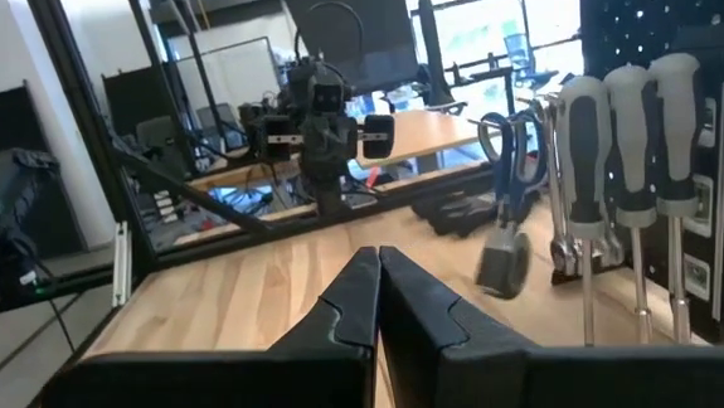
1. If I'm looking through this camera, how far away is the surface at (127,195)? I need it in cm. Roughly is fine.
roughly 70 centimeters
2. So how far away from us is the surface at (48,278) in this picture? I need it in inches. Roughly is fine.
roughly 30 inches
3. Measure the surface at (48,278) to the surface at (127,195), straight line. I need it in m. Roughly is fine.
roughly 0.25 meters
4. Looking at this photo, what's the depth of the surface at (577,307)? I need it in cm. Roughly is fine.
roughly 40 centimeters
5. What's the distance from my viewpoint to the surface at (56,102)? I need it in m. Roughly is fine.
roughly 3.40 meters
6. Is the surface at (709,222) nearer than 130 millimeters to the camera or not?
no
